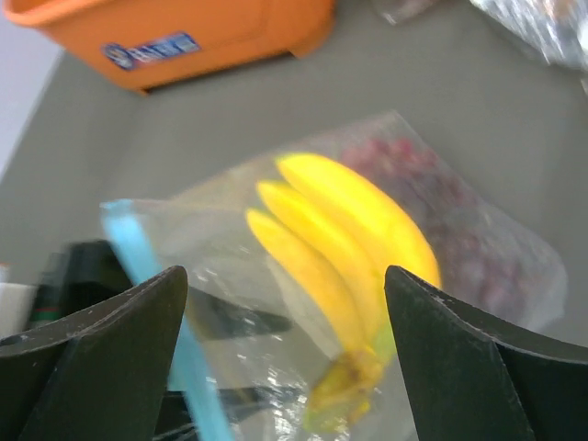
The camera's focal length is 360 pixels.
Q1. Compute the depth of pixel (452, 159) in camera coordinates.
A1. In this image, the depth of pixel (452, 159) is roughly 33.5 cm.

Q2. Tell me the distance between the camera and pixel (330, 221).
A2. The z-distance from the camera to pixel (330, 221) is 24.0 cm.

Q3. depth check: pixel (304, 253) beyond pixel (481, 227)?
A3. nope

